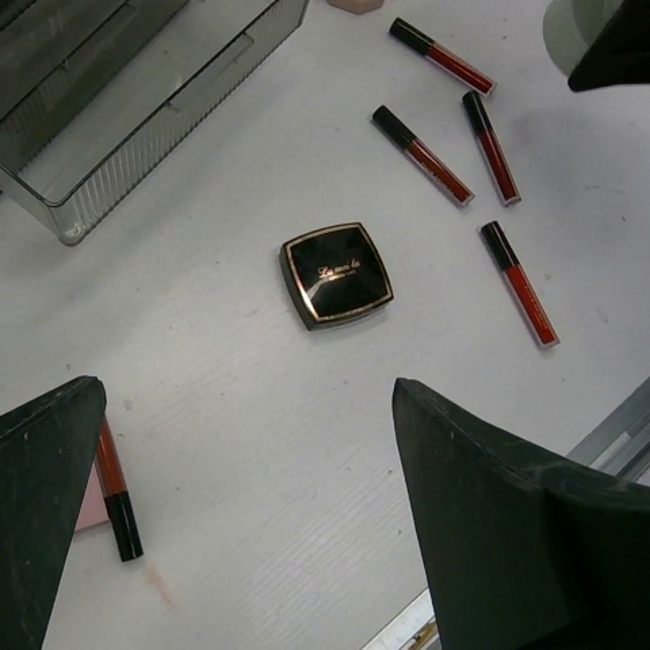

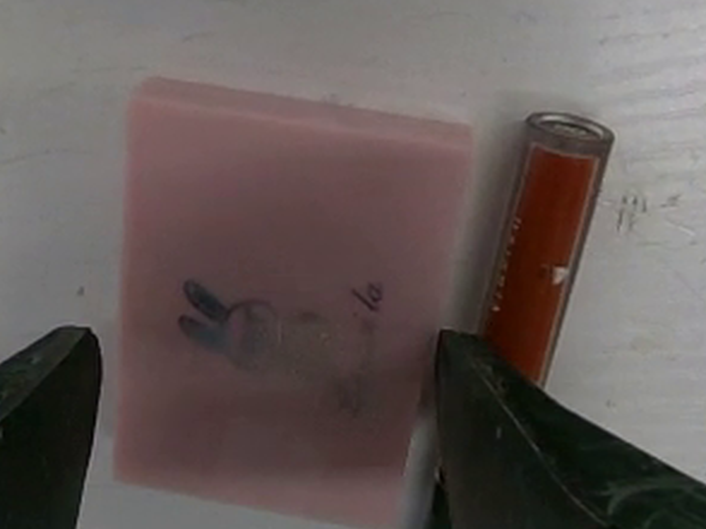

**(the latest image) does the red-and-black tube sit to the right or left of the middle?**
right

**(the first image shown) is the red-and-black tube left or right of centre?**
right

